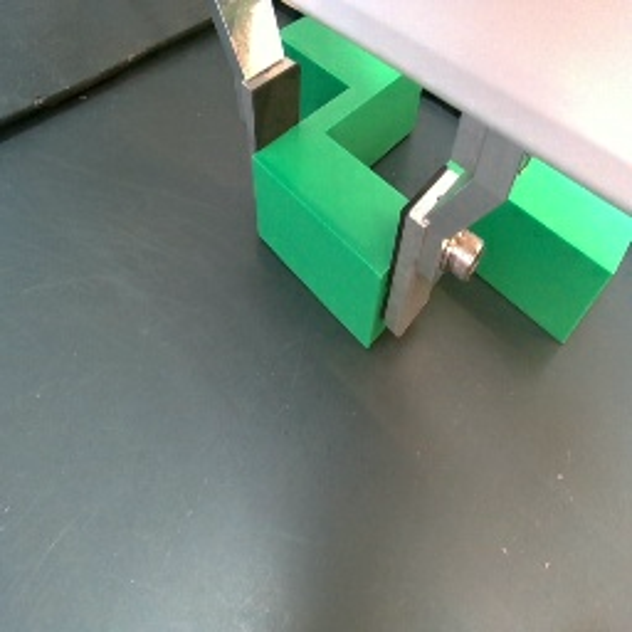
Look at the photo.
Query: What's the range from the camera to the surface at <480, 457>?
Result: Roughly 12.2 centimetres from the viewpoint.
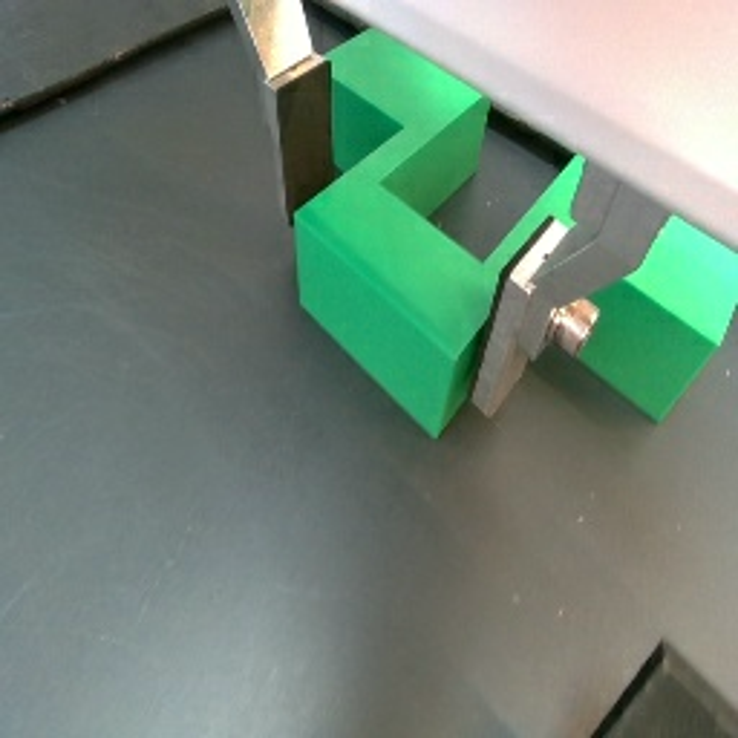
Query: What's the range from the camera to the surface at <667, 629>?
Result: Roughly 11.5 centimetres from the viewpoint.
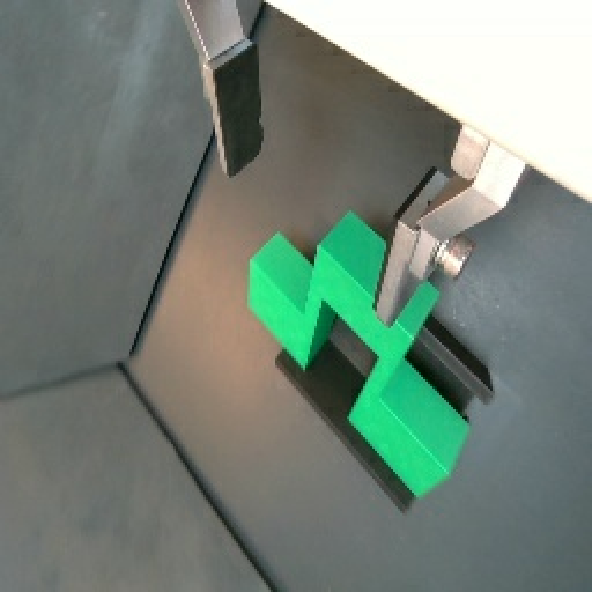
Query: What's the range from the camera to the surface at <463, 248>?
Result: Roughly 11.2 centimetres from the viewpoint.
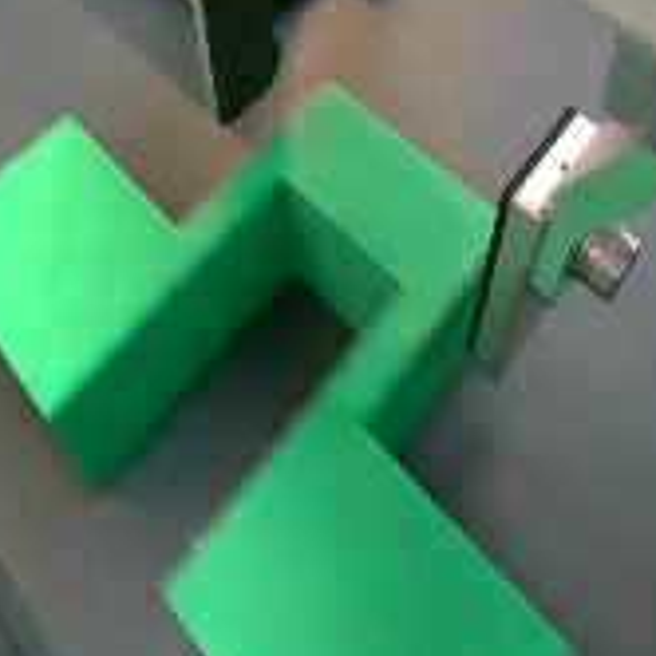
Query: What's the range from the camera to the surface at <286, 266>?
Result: Roughly 18.1 centimetres from the viewpoint.
